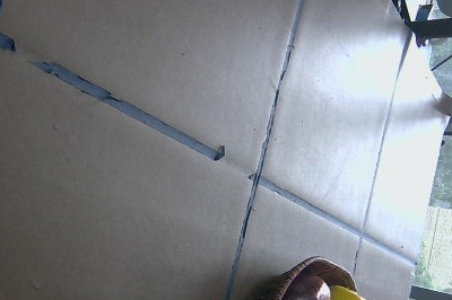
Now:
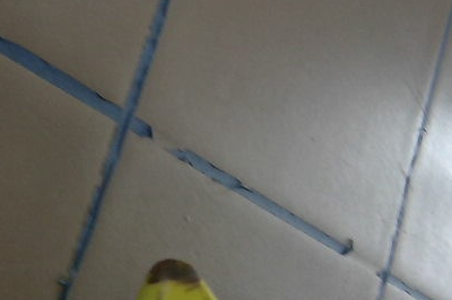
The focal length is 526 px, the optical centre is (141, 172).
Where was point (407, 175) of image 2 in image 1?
[277, 88]
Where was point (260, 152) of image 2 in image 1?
[128, 66]
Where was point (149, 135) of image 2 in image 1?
[12, 48]
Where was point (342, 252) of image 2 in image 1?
[215, 157]
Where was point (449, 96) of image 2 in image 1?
[317, 16]
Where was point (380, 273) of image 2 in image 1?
[252, 176]
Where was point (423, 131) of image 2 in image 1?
[291, 48]
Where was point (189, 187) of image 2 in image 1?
[57, 99]
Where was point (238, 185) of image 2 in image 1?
[108, 96]
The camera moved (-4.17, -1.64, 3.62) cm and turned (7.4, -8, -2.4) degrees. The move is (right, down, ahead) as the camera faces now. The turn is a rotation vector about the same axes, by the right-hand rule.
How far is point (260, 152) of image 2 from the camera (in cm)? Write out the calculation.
Match in image 1: (128, 66)
Lens distortion: small
Corrected for the turn = (128, 66) rotated by (-7.4, 8, 2.4) degrees = (204, 136)
Shift in x = 204 - 260 = -56 px
Pixels from centre = 204 - 141 = 63 px
Depth = (focal length × move right - pixels from centre × move ahead) / shift = (526 × (-4.17) - 63 × 3.62) / (-56) = (-2193.42 - 228.06) / (-56) = -2421.48 / (-56) = 43.2 cm
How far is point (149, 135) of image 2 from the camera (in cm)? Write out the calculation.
Match in image 1: (12, 48)
Lens distortion: small
Corrected for the turn = (12, 48) rotated by (-7.4, 8, 2.4) degrees = (93, 117)
Shift in x = 93 - 149 = -56 px
Pixels from centre = 93 - 141 = -48 px
Depth = (focal length × move right - pixels from centre × move ahead) / shift = (526 × (-4.17) - (-48) × 3.62) / (-56) = (-2193.42 - (-173.76)) / (-56) = -2019.66 / (-56) = 36.1 cm
